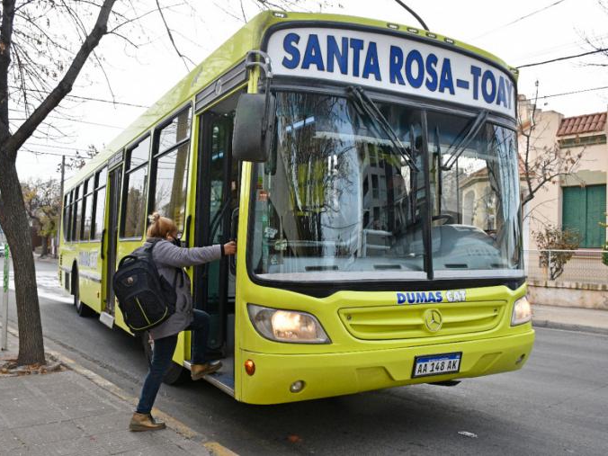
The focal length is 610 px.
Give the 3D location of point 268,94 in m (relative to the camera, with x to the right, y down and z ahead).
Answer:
(-0.24, -0.91, 4.17)

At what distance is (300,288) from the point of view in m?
4.13

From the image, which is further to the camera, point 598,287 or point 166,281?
point 598,287

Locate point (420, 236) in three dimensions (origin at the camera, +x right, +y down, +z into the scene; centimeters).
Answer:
(87, 6, 457)

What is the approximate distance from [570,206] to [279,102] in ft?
64.7

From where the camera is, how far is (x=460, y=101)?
4.93 m

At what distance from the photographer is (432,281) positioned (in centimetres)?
452

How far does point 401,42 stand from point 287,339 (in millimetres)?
2426

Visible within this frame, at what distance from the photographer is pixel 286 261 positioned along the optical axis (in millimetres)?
4206

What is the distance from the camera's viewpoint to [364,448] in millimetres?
4751

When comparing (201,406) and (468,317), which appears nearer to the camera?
(468,317)

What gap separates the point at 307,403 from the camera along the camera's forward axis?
5.90m

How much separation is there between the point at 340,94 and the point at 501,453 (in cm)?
298

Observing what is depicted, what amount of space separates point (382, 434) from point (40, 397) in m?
3.22

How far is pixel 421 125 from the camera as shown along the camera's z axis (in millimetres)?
4692

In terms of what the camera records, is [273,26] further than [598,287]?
No

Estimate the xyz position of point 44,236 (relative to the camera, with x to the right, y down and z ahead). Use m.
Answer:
(-21.33, 0.74, 49.97)

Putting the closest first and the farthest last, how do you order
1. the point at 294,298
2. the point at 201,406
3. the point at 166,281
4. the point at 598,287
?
the point at 294,298, the point at 166,281, the point at 201,406, the point at 598,287

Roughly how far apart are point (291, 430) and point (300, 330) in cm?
147

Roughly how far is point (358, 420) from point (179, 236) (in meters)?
2.33

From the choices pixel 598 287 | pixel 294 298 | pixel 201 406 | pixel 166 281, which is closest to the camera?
pixel 294 298

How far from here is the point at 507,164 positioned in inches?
204

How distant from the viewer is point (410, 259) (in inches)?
179
